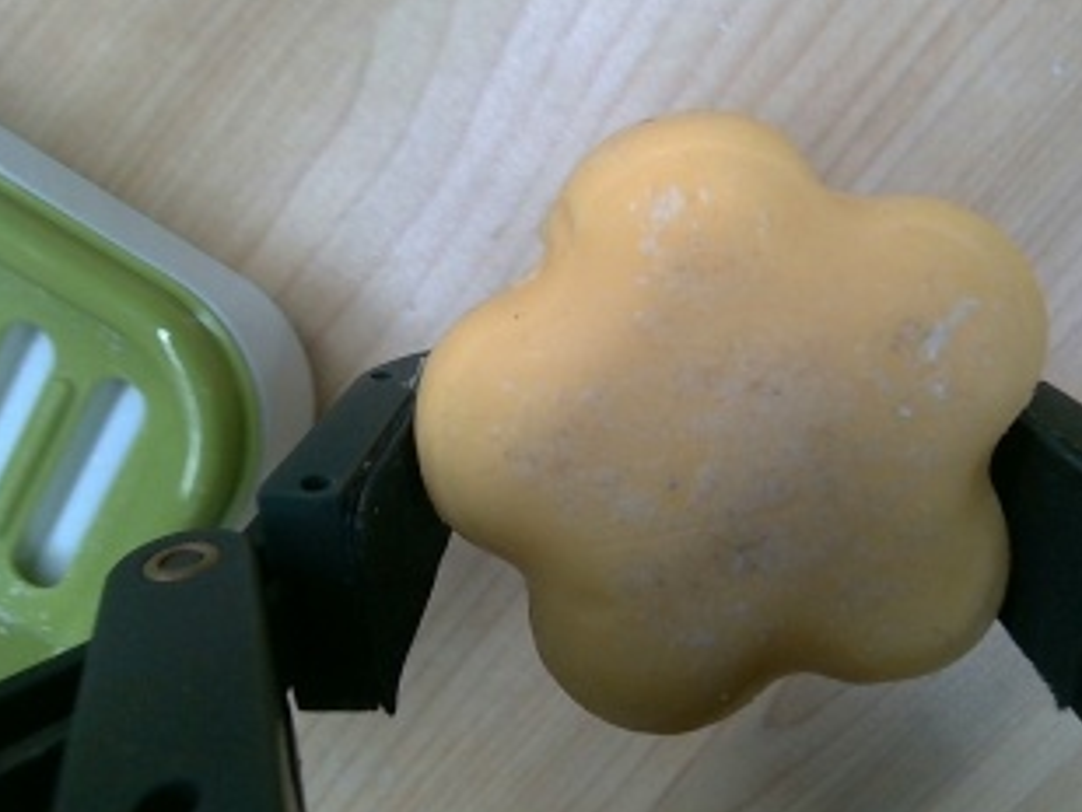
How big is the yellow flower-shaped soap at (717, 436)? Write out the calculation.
Actual size ≈ 6.2 cm
Edge pixels: (458, 328), (1007, 557)
Apparent size = sqrt((1007 - 458)^2 + (557 - 328)^2) = 595 px
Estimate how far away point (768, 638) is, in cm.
7.6
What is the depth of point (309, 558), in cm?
7.0
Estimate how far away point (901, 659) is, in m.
0.078
